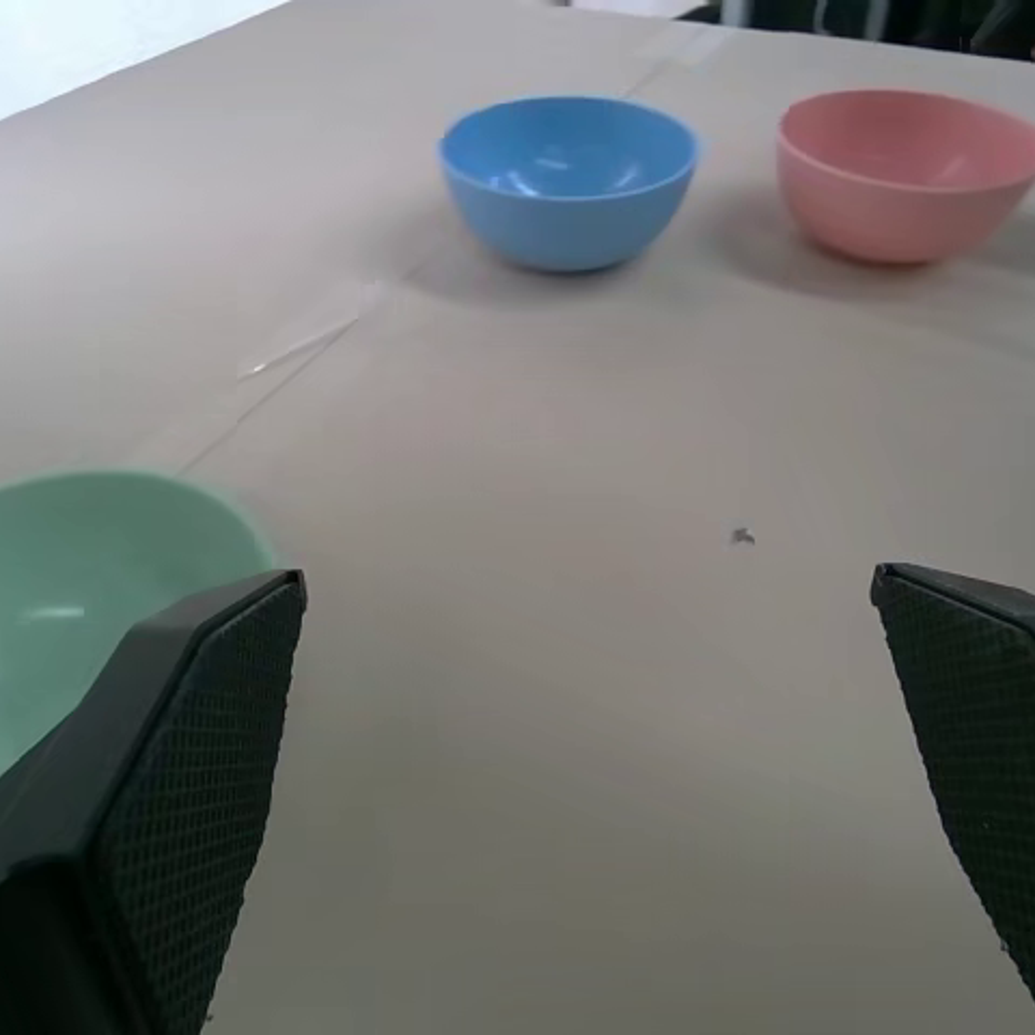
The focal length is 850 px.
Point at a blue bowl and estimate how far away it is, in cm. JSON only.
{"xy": [544, 177], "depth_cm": 47.8}
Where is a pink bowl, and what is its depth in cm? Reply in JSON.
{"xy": [913, 188], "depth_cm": 37.6}
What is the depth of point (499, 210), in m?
0.394
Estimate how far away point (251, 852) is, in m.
0.082
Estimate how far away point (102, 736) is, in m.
0.064
